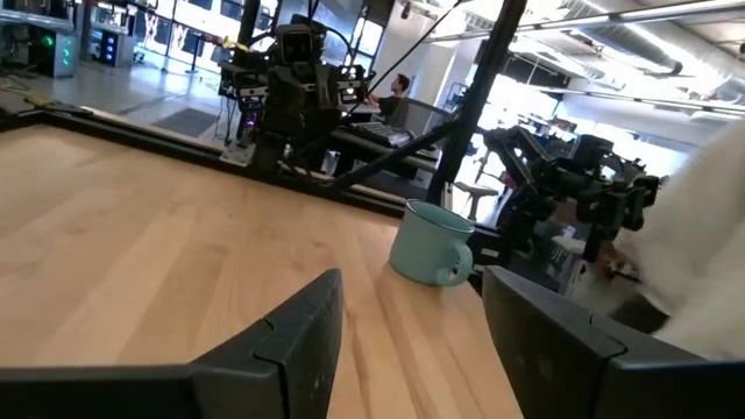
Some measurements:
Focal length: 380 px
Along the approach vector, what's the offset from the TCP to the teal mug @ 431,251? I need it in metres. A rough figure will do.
0.38 m.
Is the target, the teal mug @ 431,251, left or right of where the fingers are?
Right.
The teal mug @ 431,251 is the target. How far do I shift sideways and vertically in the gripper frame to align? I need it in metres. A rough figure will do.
0.07 m right, 0.17 m down.
